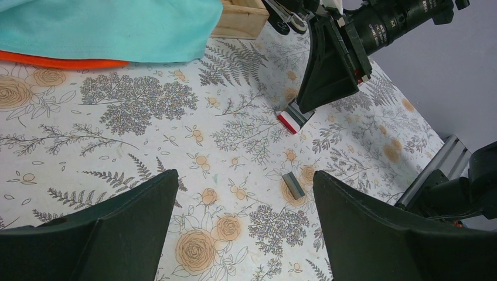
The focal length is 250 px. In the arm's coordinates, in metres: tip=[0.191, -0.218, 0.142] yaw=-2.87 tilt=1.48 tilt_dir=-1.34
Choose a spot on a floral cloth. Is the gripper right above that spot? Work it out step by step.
Floral cloth: at (102, 127)
Where the gripper would land: (190, 231)
Error right in the image ≈ -0.107 m
Error up in the image ≈ 0.093 m
Image right, in the arm's axes = (cos(yaw), sin(yaw)) = (cos(-2.87), sin(-2.87)) = (-0.963, -0.268)
Image up, in the arm's axes = (-sin(yaw), cos(yaw)) = (0.268, -0.963)
Move = error right × image right + error up × image up = -0.107 × (-0.963, -0.268) + 0.093 × (0.268, -0.963) = (0.128, -0.061) m
Goal = tip + move = (0.191, -0.218) + (0.128, -0.061) = (0.319, -0.279) m
Distance to move = √(0.128² + (-0.061)²) = 0.142 m
Lined up (within 0.02 m)? 0.142 ≥ 0.02, so no
